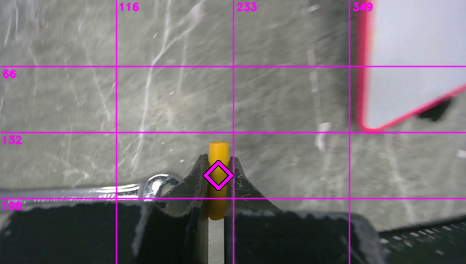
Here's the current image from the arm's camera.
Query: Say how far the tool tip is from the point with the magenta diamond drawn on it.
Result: About 2.6 centimetres
